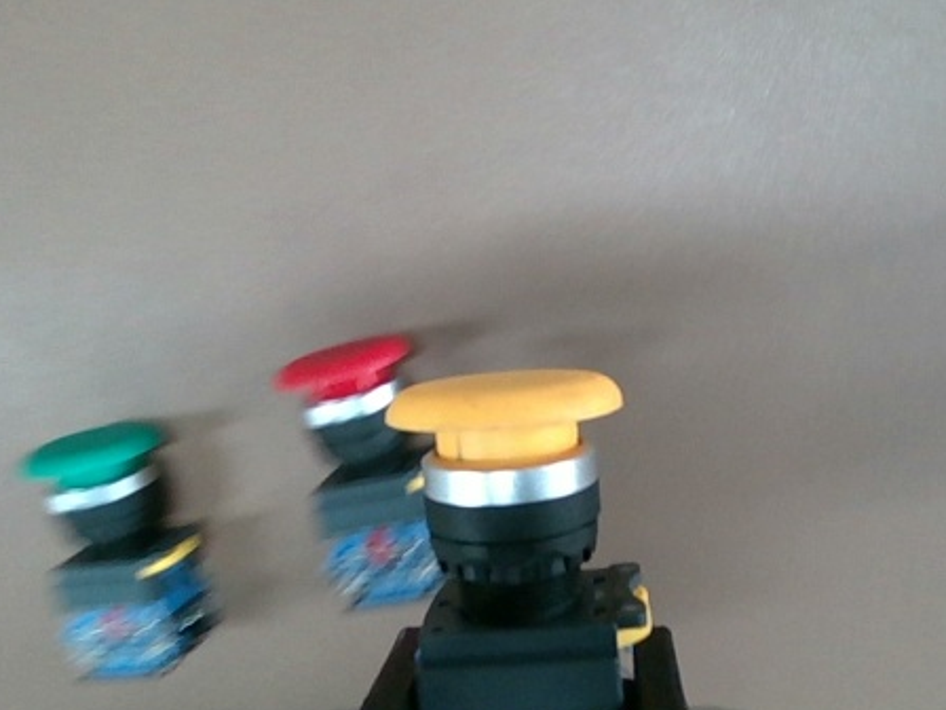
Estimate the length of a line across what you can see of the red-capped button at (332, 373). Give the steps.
Actual span ≈ 3.9 cm
Edge pixels: (278, 387), (409, 354)
Span in the image = √((409 - 278)² + (387 - 354)²) = 135 px
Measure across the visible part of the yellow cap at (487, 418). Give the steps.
Actual span ≈ 3.4 cm
Edge pixels: (387, 418), (590, 418)
Span in the image = 590 - 387 = 203 px
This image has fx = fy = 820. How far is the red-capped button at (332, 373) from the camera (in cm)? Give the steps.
Depth = focal length · actual span / span in the image = 820 · 3.9 / 135 = 23.7 cm
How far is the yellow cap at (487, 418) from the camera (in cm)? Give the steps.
Depth = focal length · actual span / span in the image = 820 · 3.4 / 203 = 13.7 cm
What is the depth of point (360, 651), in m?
0.286
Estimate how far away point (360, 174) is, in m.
0.252
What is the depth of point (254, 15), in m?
0.245
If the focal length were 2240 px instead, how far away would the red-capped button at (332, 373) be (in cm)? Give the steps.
Depth = focal length · actual span / span in the image = 2240 · 3.9 / 135 = 64.7 cm
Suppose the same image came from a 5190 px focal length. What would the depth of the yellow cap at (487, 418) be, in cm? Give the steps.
Depth = focal length · actual span / span in the image = 5190 · 3.4 / 203 = 86.9 cm
